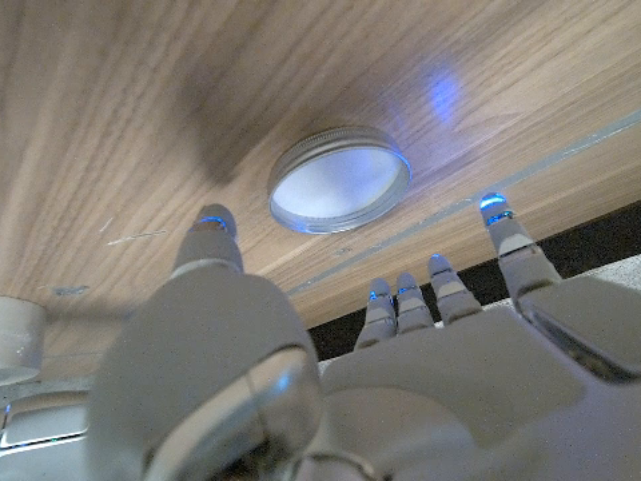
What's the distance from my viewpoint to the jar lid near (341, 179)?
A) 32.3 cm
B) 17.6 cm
B) 17.6 cm

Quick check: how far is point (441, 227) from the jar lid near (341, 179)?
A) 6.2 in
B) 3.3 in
A) 6.2 in

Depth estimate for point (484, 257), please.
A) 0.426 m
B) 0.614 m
A) 0.426 m

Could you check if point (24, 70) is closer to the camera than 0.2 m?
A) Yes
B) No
A) Yes

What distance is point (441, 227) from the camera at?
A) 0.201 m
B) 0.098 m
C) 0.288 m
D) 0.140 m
C) 0.288 m

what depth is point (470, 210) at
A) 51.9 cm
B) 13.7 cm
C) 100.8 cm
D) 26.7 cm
D) 26.7 cm

